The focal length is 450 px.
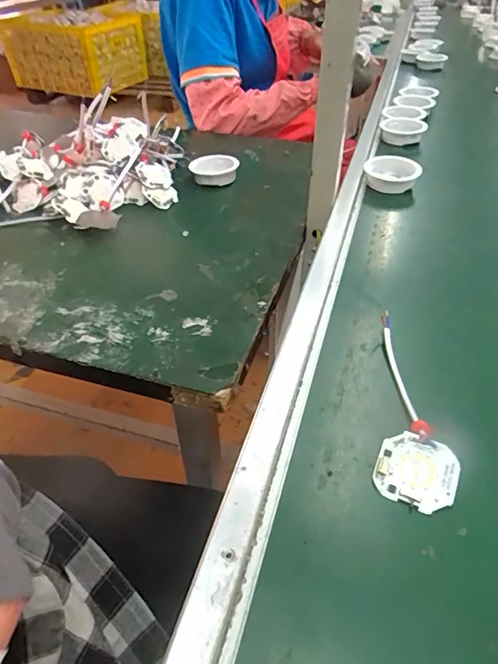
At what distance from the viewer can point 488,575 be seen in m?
0.621

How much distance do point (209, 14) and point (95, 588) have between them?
89.0cm

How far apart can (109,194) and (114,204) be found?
0.014 metres

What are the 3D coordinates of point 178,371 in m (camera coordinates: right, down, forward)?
(-0.061, 0.034, 0.391)

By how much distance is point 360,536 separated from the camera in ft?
2.356

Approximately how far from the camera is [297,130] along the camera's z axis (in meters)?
1.062

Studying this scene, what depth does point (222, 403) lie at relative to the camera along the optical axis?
1.246 feet

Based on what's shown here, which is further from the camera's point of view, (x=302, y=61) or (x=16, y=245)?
(x=302, y=61)

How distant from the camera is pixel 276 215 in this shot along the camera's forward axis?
0.590 m

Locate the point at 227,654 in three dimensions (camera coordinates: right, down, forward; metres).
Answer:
(-0.010, 0.155, 0.219)

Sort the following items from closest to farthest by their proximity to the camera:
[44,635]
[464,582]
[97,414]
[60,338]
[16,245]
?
[44,635], [60,338], [16,245], [464,582], [97,414]

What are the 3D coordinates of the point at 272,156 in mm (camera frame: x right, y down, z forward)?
(41, -301, 777)

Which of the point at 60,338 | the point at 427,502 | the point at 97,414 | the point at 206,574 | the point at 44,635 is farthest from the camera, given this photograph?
the point at 97,414

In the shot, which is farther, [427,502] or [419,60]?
[419,60]

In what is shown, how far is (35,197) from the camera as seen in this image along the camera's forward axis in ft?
1.987

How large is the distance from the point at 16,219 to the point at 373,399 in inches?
20.07

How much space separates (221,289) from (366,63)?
0.682 m

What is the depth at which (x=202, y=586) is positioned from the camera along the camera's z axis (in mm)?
232

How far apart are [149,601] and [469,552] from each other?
0.478 m

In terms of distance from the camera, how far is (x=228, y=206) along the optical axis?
621 mm

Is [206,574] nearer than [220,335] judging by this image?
Yes

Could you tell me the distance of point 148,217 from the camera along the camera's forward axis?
0.616m

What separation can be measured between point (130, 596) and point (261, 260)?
356 millimetres
